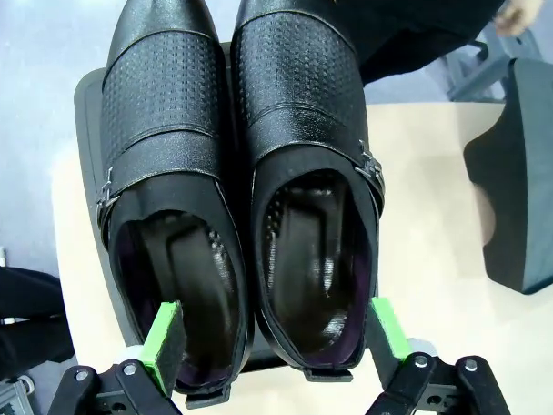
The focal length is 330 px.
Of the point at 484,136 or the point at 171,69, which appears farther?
the point at 484,136

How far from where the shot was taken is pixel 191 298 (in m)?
0.15

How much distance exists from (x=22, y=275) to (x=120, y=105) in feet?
3.51

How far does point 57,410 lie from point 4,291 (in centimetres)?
96.0

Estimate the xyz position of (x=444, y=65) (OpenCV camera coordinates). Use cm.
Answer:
(79.2, -67.9, 132.4)

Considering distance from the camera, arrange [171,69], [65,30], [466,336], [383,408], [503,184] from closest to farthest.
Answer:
1. [383,408]
2. [171,69]
3. [503,184]
4. [466,336]
5. [65,30]

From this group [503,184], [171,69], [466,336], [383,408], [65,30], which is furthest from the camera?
[65,30]

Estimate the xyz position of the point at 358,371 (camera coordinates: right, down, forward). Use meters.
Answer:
(0.087, 0.172, 0.310)

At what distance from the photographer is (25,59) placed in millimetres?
1098

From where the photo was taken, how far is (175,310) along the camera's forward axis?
14.2 centimetres

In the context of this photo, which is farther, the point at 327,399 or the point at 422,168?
the point at 422,168

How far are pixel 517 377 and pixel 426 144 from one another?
0.35 metres

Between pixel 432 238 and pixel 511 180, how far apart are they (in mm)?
110

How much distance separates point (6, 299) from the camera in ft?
2.31

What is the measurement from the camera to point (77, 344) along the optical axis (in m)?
0.29

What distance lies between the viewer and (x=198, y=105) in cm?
16.1

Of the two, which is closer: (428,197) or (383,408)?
(383,408)

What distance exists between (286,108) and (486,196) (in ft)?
1.05

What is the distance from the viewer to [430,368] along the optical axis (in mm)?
95

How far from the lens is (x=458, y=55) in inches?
49.86

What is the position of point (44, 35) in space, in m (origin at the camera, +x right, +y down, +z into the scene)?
(-1.089, -0.821, 1.119)

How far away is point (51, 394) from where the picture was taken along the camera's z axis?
1012mm

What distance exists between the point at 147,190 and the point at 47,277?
121.7 centimetres
